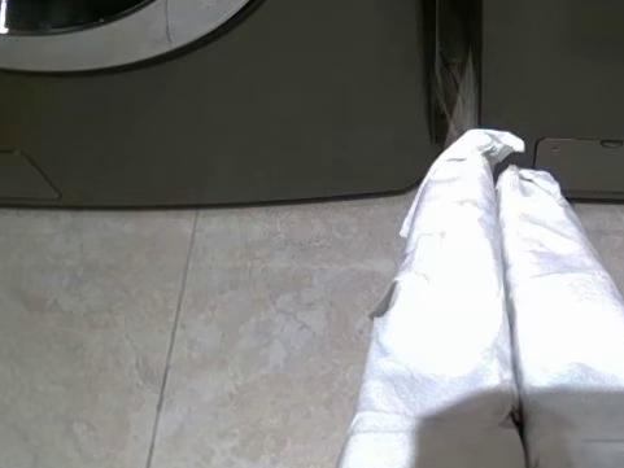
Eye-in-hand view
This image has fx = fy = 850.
Based on this photo, what's the distance between the surface at [352, 87] and the surface at [293, 178], in centimetres?
19.5cm
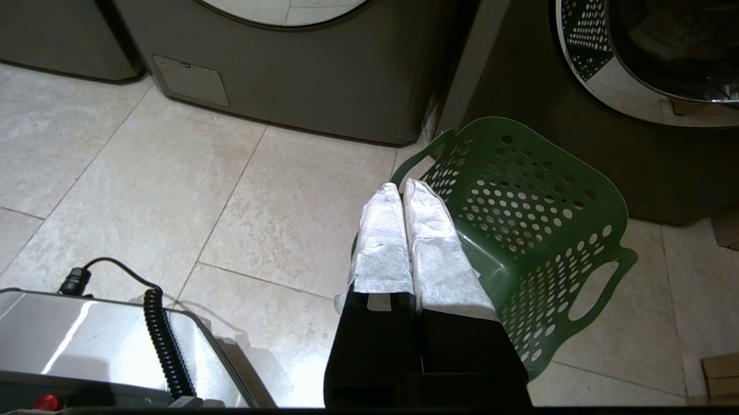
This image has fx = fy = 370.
Based on this photo, what's the distance between the surface at [223, 319] and the surface at [157, 152], in centimetres?
45.1cm
